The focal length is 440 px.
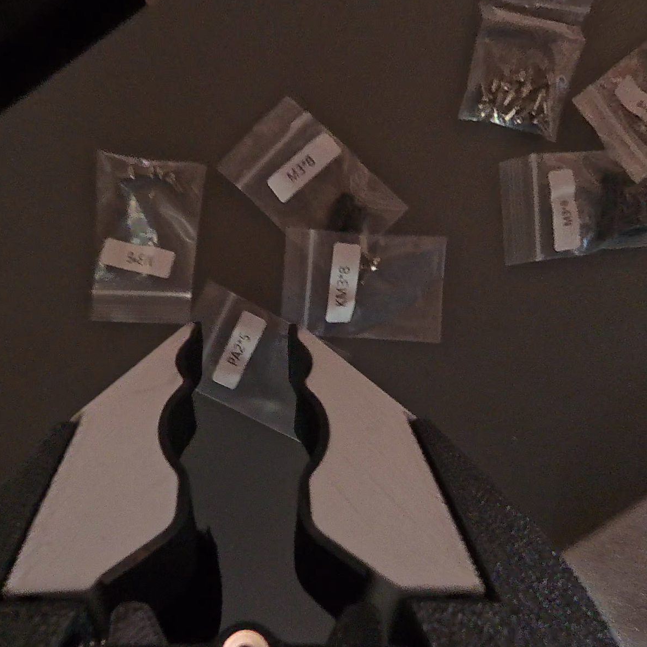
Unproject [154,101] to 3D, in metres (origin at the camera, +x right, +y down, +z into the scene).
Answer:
(-0.067, -0.083, 0.170)

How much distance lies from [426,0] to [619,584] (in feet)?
0.799

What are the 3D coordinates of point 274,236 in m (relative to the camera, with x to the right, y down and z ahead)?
(-0.022, -0.032, 0.176)

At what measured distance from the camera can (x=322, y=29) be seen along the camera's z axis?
0.605 feet

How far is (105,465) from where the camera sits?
7.4 cm

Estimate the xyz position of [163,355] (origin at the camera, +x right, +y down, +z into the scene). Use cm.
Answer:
(-4.3, 0.9, 11.0)

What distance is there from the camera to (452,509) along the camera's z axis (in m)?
0.076

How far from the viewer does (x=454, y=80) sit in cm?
19.4

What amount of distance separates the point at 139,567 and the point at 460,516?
0.052 meters

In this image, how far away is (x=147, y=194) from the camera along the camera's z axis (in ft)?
0.549

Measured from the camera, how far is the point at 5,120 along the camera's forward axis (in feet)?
0.518

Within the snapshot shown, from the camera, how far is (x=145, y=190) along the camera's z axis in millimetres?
167

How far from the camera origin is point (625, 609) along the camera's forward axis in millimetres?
192

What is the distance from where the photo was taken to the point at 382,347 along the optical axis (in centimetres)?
18.2
